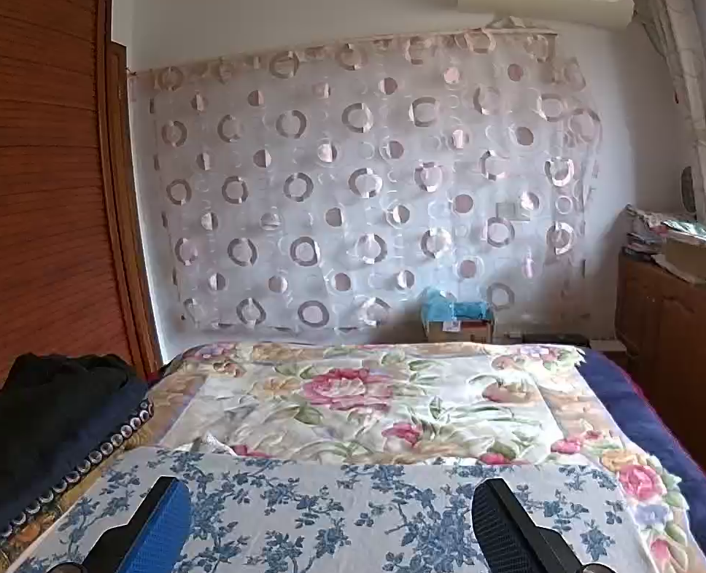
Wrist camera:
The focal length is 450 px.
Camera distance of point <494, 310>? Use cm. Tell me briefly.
The z-distance from the camera to point <494, 310> is 208.4 cm.
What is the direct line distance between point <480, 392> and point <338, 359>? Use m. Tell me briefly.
A straight line from point <480, 392> to point <338, 359> would be 0.485 m long.
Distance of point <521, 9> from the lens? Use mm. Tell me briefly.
Point <521, 9> sits 1749 mm from the camera.
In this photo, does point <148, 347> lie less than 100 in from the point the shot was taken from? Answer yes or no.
Yes
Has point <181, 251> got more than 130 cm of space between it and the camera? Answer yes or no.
Yes
